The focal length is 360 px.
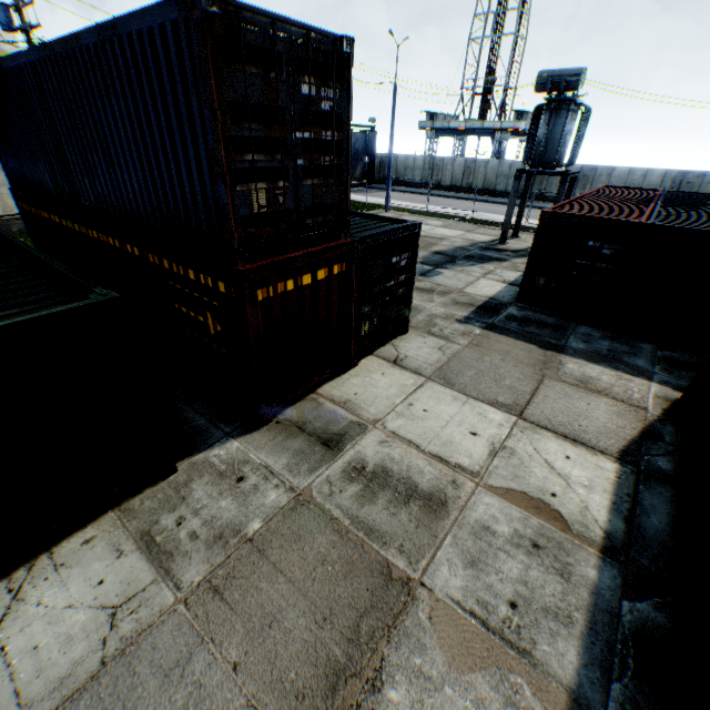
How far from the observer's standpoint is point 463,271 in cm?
1520

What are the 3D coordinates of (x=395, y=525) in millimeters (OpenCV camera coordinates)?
(575, 2417, 5039)

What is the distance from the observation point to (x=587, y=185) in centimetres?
3206

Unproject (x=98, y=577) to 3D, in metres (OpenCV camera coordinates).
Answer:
(-3.14, 2.72, 4.34)

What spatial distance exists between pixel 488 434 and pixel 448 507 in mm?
1935

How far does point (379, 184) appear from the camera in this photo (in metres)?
44.3

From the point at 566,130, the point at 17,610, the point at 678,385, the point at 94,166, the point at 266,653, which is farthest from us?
the point at 566,130

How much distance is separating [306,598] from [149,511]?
263 cm

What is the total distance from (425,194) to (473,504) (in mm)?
39058

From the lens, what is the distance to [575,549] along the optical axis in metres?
4.81

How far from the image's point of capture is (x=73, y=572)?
4371 mm

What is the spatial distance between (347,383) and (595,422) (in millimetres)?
5071

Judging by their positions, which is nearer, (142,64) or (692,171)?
(142,64)

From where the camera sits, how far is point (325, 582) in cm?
436

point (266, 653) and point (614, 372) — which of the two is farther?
point (614, 372)

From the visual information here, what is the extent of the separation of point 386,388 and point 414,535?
338 centimetres

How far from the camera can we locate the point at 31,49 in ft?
22.5

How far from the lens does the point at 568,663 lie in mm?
3746

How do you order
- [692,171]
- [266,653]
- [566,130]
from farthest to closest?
1. [692,171]
2. [566,130]
3. [266,653]

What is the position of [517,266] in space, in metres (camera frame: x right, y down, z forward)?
(7.32, -3.97, 15.99)

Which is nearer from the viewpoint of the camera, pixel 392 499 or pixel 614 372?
pixel 392 499

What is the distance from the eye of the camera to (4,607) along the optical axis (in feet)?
13.2

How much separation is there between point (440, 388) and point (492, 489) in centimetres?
266
